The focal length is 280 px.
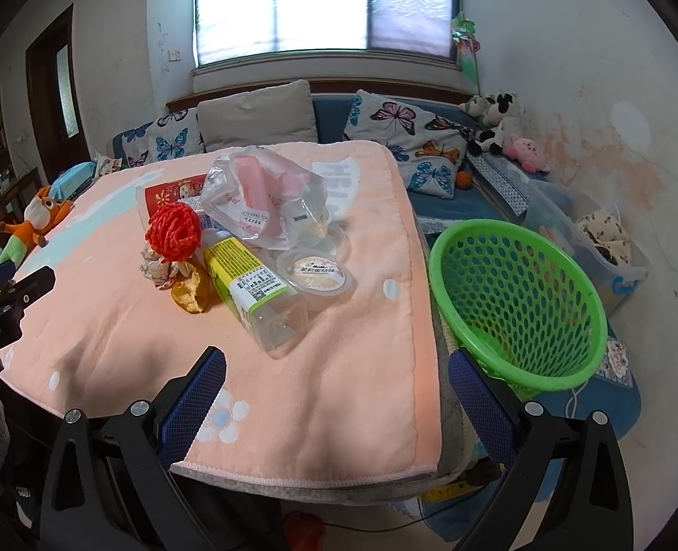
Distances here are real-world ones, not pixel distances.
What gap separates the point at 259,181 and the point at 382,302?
16.9 centimetres

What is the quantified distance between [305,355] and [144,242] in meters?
0.31

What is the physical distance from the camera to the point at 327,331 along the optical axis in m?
0.23

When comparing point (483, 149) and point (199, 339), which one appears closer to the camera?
point (199, 339)

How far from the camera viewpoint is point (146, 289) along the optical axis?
0.878ft

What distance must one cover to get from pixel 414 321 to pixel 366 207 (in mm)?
209

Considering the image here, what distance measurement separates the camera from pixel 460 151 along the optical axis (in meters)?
1.13

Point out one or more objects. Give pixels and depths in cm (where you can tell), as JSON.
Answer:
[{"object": "red cup", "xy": [174, 194], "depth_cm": 29.7}, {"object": "yellow-green bottle", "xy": [254, 288], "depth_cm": 20.2}, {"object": "clear plastic bag", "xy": [263, 198]}]

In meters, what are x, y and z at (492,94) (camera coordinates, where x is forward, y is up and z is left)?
(1.131, 1.019, -0.874)

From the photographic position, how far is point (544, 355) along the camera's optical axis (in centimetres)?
33.6

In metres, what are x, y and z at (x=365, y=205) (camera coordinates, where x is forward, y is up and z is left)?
(0.397, 0.104, -0.039)

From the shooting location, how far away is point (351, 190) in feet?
1.44

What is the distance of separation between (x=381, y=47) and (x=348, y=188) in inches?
73.57

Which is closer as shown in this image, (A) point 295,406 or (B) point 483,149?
(A) point 295,406

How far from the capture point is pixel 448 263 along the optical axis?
353 mm

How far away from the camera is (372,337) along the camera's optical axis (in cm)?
23.0

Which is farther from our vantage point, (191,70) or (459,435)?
(191,70)

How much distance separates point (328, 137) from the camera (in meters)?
1.23
